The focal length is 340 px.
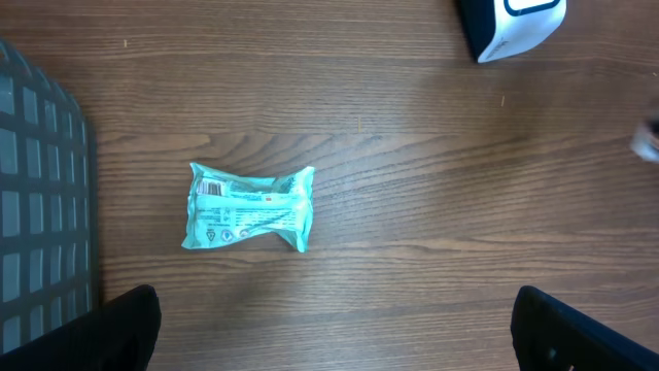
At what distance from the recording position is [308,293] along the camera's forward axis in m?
0.35

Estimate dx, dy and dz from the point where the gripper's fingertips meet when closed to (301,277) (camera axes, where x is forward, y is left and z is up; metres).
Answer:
(0.259, 0.031, -0.063)

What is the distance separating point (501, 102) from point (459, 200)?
0.13 meters

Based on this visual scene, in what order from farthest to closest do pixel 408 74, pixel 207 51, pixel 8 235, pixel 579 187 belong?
1. pixel 579 187
2. pixel 408 74
3. pixel 207 51
4. pixel 8 235

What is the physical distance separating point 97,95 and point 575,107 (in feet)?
1.83

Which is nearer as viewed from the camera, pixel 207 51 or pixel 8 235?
pixel 8 235

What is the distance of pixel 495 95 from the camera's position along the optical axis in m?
0.41

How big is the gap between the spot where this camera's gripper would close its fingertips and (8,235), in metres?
0.21

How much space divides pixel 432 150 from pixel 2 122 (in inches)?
14.38

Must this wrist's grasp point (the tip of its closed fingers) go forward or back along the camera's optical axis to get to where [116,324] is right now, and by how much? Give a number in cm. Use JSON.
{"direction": "back", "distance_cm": 1.9}

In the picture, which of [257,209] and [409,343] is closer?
[257,209]

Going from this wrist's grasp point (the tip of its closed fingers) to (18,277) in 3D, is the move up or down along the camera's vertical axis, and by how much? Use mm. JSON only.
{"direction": "down", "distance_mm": 20}

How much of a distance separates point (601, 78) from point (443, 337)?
39.1 cm

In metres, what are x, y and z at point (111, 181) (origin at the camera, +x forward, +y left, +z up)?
(0.332, 0.220, 0.005)

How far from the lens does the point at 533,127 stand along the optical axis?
0.41 meters

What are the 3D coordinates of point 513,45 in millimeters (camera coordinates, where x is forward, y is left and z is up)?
(381, -209, 162)

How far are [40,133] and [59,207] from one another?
5.5 centimetres

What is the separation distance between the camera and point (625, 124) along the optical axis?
17.09 inches

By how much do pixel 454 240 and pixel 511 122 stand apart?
16.3 cm

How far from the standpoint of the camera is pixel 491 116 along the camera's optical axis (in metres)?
0.40

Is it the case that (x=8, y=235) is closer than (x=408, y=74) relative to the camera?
Yes

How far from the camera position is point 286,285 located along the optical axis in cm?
35.1

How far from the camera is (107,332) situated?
2.89 inches

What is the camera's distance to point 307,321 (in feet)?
1.15

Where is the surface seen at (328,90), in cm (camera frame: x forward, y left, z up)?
(37.4, 0.3, 10.8)

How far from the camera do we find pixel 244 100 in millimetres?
359

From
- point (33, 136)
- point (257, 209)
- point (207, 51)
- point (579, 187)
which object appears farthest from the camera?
point (579, 187)
